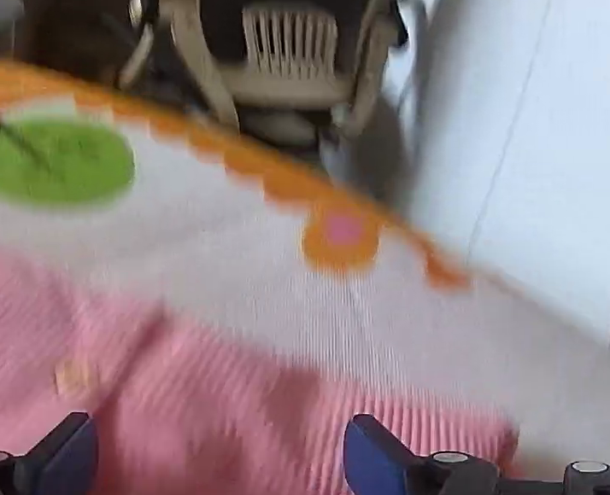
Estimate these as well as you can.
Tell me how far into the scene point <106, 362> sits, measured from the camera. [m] 0.191 meters.
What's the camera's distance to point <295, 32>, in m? 1.090 meters.
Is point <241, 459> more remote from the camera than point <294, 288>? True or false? False.
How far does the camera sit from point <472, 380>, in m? 0.272 meters.
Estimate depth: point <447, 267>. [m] 0.343 meters.
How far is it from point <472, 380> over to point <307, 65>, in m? 0.931 meters.
